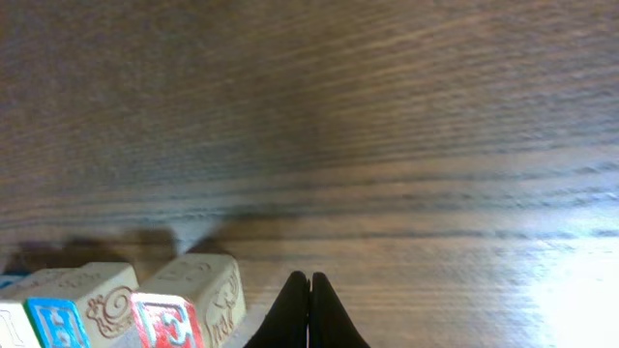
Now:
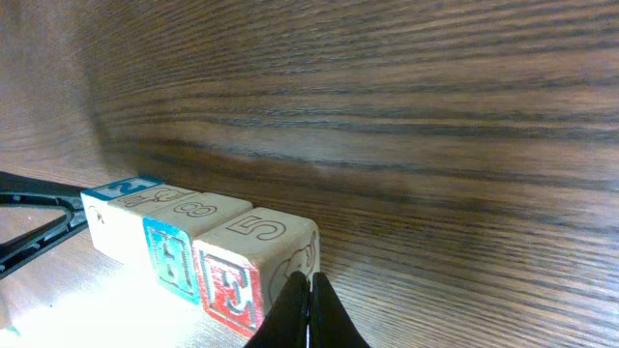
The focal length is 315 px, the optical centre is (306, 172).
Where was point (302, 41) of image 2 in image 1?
[109, 164]
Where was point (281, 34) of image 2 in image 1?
[95, 160]
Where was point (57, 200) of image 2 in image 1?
out of view
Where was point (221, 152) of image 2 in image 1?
[70, 241]
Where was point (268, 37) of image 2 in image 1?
[87, 161]
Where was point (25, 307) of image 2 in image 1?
out of view
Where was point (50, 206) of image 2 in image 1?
out of view
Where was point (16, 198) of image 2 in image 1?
out of view
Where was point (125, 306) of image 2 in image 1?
out of view
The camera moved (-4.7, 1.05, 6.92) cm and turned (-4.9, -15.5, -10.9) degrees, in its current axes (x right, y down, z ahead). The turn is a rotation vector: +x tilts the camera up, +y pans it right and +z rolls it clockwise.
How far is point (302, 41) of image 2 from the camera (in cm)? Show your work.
In image 1: (109, 164)
Lens distortion: small
Corrected for the turn = (109, 164) rotated by (4.9, 15.5, 10.9) degrees = (218, 114)
Parallax in x = 218 - 302 = -84 px
Pixels from centre = 218 - 306 = -88 px
Depth = (focal length * move right - pixels from centre * move ahead) / parallax = (315 * (-4.7) - (-88) * 6.92) / (-84) = (-1480.5 - (-608.96)) / (-84) = -871.54 / (-84) = 10.4 cm
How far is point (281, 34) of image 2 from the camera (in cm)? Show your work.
In image 1: (95, 160)
Lens distortion: small
Corrected for the turn = (95, 160) rotated by (4.9, 15.5, 10.9) degrees = (207, 108)
Parallax in x = 207 - 281 = -74 px
Pixels from centre = 207 - 306 = -99 px
Depth = (focal length * move right - pixels from centre * move ahead) / parallax = (315 * (-4.7) - (-99) * 6.92) / (-74) = (-1480.5 - (-685.08)) / (-74) = -795.42 / (-74) = 10.7 cm
